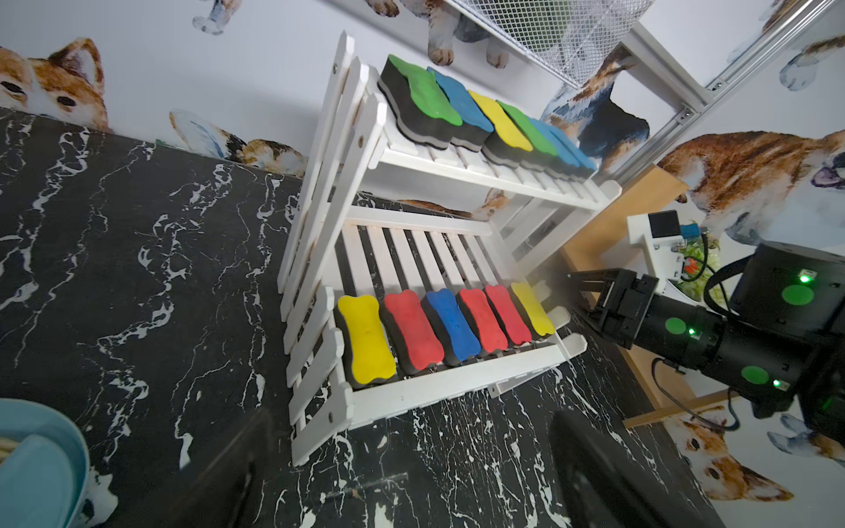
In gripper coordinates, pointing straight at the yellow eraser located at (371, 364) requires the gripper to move down.
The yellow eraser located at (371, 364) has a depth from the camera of 23.0 cm.
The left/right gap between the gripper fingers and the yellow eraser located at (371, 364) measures 3.3 cm to the left.
